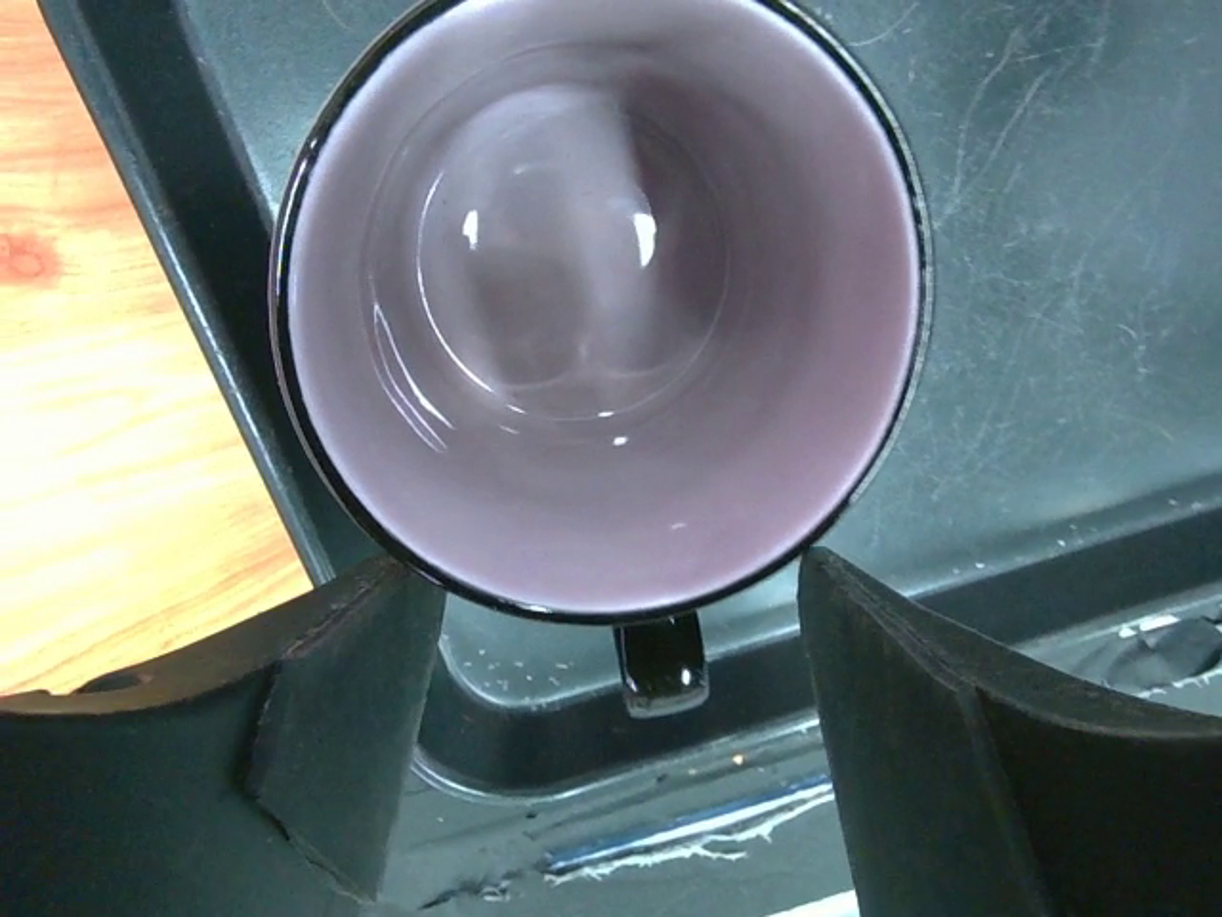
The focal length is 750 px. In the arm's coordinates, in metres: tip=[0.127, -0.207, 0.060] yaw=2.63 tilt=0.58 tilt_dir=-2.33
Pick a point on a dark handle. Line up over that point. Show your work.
Dark handle: at (663, 673)
Going straight down, the gripper lands at: (618, 558)
Offset right in the image ≈ 0.005 m
Offset up in the image ≈ -0.010 m
Image right, in the arm's axes = (cos(yaw), sin(yaw)) = (cos(2.63), sin(2.63)) = (-0.872, 0.490)
Image up, in the arm's axes = (-sin(yaw), cos(yaw)) = (-0.490, -0.872)
Move = offset right × image right + offset up × image up = 0.005 × (-0.872, 0.490) + (-0.010) × (-0.490, -0.872) = (0.001, 0.011) m
Target = tip + move = (0.127, -0.207) + (0.001, 0.011) = (0.128, -0.196) m
Distance to move = √(0.001² + 0.011²) = 0.011 m
Already lined up (within 0.02 m)? 0.011 < 0.02, so yes
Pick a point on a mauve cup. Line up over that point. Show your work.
Mauve cup: at (600, 291)
Going straight down, the gripper lands at: (618, 558)
Offset right in the image ≈ 0.000 m
Offset up in the image ≈ 0.048 m
Image right, in the arm's axes = (cos(yaw), sin(yaw)) = (cos(2.63), sin(2.63)) = (-0.872, 0.490)
Image up, in the arm's axes = (-sin(yaw), cos(yaw)) = (-0.490, -0.872)
Move = offset right × image right + offset up × image up = 0.000 × (-0.872, 0.490) + 0.048 × (-0.490, -0.872) = (-0.024, -0.042) m
Target = tip + move = (0.127, -0.207) + (-0.024, -0.042) = (0.103, -0.249) m
Distance to move = √((-0.024)² + (-0.042)²) = 0.048 m
Already lined up (within 0.02 m)? 0.048 ≥ 0.02, so no
